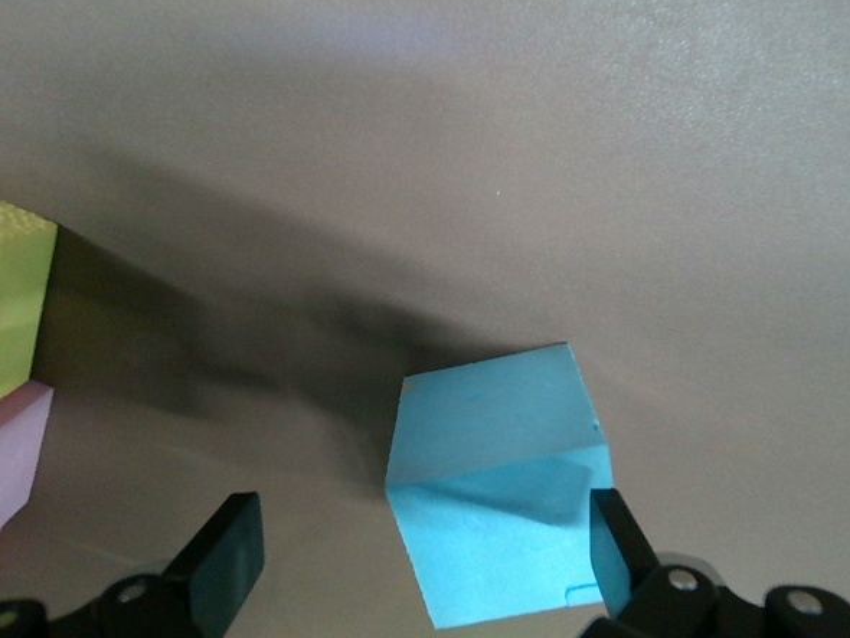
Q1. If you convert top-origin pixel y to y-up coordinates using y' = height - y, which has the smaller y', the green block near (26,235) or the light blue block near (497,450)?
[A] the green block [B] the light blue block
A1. B

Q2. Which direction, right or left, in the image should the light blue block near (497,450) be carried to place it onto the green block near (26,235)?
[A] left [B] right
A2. A

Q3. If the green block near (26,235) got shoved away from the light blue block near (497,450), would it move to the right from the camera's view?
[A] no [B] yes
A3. A

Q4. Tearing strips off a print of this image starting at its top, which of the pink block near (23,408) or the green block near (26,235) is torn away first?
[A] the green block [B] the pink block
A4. A

